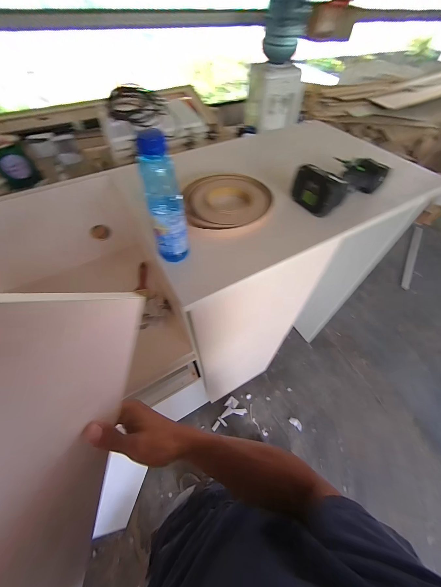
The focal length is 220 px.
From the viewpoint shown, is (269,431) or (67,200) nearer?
(67,200)

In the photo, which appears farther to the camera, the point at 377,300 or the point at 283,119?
the point at 377,300

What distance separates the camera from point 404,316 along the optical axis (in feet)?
5.175

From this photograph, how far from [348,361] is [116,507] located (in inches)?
57.94

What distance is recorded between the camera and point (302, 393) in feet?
4.383

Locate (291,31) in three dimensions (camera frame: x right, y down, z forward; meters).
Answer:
(0.404, -1.489, 1.246)

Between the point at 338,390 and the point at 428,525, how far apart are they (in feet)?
2.005

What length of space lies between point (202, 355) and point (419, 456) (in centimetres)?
136.8

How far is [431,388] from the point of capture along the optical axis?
4.283 ft

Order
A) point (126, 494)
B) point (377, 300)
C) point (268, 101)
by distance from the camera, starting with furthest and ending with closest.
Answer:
point (377, 300), point (268, 101), point (126, 494)

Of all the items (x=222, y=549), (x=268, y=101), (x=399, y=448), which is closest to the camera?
(x=222, y=549)

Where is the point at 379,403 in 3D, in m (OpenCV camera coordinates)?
(0.937, 0.650, 1.296)

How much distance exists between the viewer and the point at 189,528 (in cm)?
38.6

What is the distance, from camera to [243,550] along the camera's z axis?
0.272 metres

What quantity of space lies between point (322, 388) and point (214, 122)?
198.6cm

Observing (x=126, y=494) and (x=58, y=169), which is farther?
(x=58, y=169)

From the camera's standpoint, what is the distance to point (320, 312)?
1.278 metres

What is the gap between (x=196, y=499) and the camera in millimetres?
472

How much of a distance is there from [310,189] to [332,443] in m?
1.314

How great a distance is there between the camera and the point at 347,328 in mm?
1561

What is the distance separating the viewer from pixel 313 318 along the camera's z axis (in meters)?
1.340

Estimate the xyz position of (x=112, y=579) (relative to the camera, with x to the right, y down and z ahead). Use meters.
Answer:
(-0.454, 1.206, 0.925)

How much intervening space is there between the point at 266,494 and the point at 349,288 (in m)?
0.960
